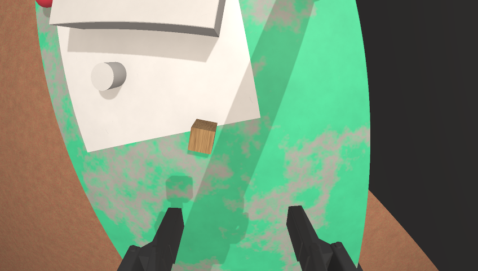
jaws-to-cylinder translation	17 cm to the left / 10 cm up / 16 cm forward.
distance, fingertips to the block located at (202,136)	16 cm.
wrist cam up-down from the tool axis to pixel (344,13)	20 cm up.
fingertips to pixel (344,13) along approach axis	20 cm.
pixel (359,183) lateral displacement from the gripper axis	23 cm to the right.
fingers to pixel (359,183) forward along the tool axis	20 cm.
